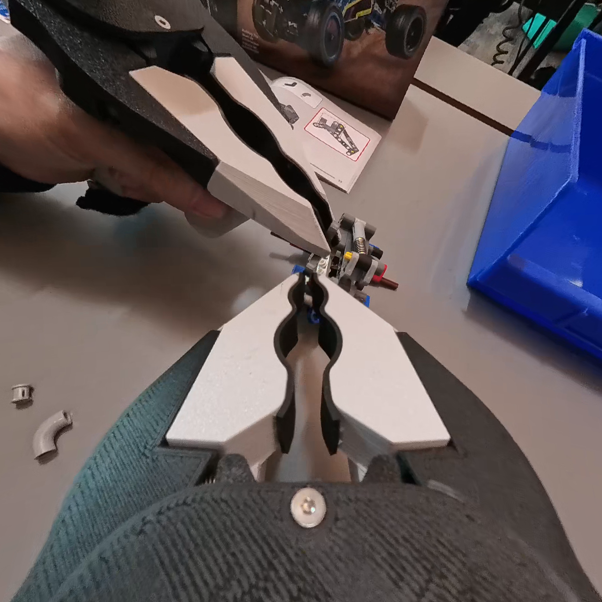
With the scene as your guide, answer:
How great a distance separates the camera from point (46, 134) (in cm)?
12.4

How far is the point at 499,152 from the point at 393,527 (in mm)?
429

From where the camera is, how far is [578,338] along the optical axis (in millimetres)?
205

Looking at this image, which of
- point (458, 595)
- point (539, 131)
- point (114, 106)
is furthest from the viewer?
point (539, 131)

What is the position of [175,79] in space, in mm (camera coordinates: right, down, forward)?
(-49, -86, 116)

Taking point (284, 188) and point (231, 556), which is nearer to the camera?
point (231, 556)

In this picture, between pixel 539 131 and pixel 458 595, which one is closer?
pixel 458 595

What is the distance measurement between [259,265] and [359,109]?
0.24m

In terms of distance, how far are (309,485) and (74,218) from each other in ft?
0.76

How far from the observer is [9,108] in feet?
0.40

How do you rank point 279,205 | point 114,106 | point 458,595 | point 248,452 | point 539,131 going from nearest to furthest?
point 458,595 → point 248,452 → point 114,106 → point 279,205 → point 539,131

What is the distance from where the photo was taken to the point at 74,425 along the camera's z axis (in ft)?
0.49

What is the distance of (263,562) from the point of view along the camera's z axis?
0.04 meters

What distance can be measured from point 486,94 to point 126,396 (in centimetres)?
55.0

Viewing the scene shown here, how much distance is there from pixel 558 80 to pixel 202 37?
33.4 centimetres

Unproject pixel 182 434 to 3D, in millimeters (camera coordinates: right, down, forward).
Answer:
(-26, 29, 65)

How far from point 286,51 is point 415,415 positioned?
38.2 centimetres

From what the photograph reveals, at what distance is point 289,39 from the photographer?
0.30 m

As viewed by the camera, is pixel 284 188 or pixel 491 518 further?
pixel 284 188

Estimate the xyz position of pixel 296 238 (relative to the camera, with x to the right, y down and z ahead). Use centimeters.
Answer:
(-0.2, -3.0, 14.0)

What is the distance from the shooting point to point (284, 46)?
1.016 ft

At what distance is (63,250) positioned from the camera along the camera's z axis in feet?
0.63

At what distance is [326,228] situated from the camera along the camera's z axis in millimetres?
153
